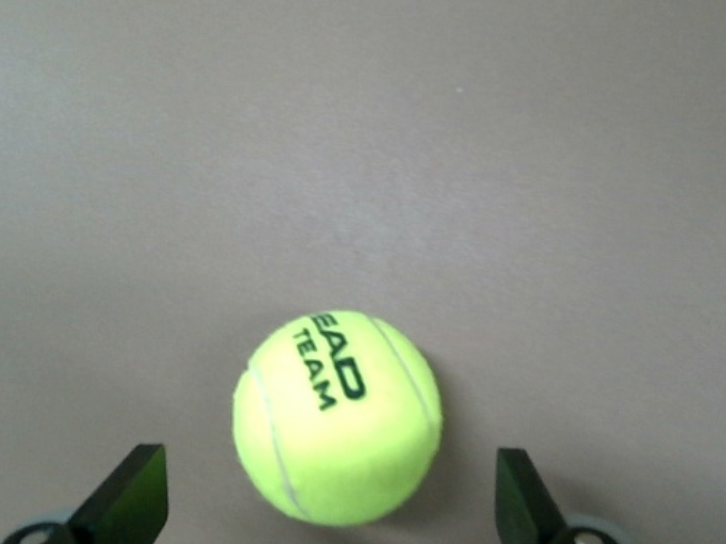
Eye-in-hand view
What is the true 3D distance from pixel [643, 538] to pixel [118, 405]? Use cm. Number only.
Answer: 20.3
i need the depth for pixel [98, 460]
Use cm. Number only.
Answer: 23.2
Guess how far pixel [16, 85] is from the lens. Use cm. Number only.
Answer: 26.6
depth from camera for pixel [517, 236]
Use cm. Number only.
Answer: 21.0
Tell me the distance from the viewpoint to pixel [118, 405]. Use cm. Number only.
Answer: 23.3
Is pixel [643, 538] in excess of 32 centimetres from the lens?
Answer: no
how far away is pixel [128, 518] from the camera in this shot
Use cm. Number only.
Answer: 13.0
